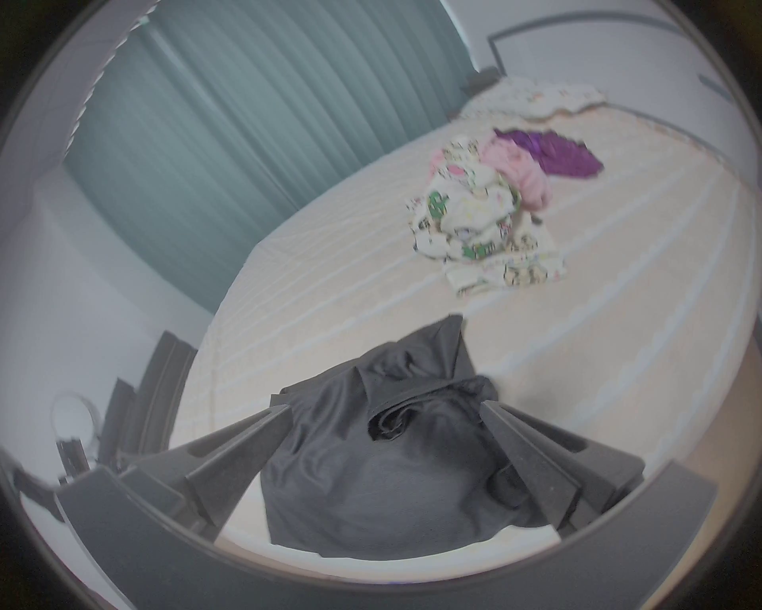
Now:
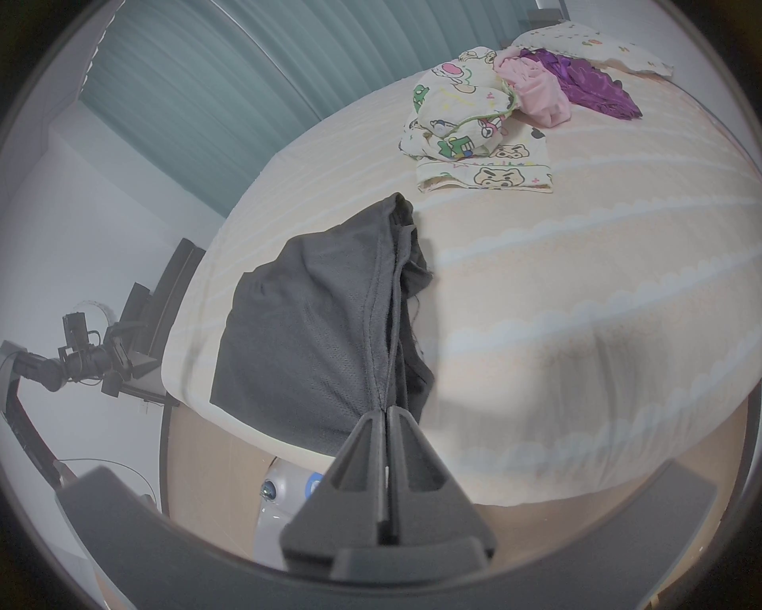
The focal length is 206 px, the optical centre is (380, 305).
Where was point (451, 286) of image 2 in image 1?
[526, 389]
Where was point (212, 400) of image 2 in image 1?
[274, 542]
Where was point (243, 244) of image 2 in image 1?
[250, 352]
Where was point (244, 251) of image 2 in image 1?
[255, 360]
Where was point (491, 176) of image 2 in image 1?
[517, 274]
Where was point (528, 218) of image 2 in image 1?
[561, 310]
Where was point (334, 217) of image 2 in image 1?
[368, 327]
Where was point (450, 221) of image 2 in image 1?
[499, 326]
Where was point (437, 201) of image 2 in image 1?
[478, 306]
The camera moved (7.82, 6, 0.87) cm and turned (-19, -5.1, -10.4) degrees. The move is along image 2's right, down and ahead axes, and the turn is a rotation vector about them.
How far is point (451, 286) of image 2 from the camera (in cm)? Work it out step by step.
Match in image 1: (526, 389)
Lens distortion: too large to triangulate
Depth by eye ≈ 15.1 cm
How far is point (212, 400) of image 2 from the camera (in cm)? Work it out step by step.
Match in image 1: (274, 542)
Lens distortion: too large to triangulate
Depth by eye ≈ 21.4 cm
